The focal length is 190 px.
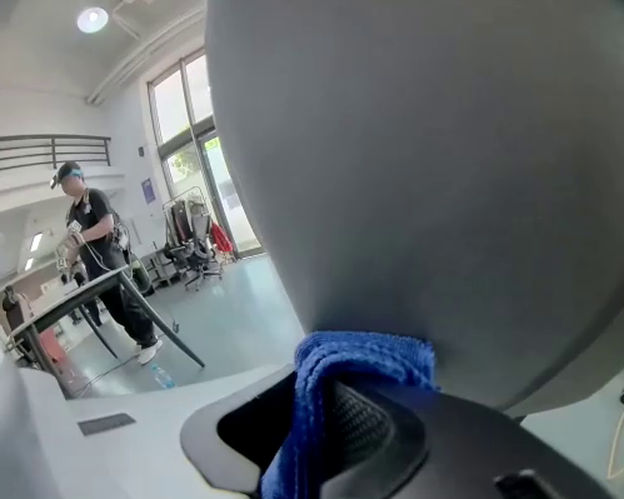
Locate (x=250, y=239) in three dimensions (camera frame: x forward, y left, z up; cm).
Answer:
(350.9, 115.7, 20.2)

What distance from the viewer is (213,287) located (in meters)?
2.43

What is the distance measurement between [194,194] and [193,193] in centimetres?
4.4

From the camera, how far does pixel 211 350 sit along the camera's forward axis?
1.11 m

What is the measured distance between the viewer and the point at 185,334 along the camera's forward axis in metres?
1.38

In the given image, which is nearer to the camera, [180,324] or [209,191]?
[180,324]

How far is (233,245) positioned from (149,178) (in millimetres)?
2217

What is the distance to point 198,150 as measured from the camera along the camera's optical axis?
119.31 inches

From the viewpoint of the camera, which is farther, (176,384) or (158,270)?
(158,270)

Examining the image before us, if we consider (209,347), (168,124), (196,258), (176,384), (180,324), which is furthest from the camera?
(168,124)

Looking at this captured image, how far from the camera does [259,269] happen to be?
267.1 centimetres

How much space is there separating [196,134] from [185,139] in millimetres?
266

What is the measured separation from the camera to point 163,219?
10.570 feet

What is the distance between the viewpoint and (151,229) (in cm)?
329.1

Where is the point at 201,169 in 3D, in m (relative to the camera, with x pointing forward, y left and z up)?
(3.123, 1.996, 1.506)

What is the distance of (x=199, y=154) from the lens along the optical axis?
10.026ft

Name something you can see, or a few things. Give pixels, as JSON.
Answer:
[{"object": "folded blue cloth", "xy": [343, 359]}]

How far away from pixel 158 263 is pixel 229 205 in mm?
1870
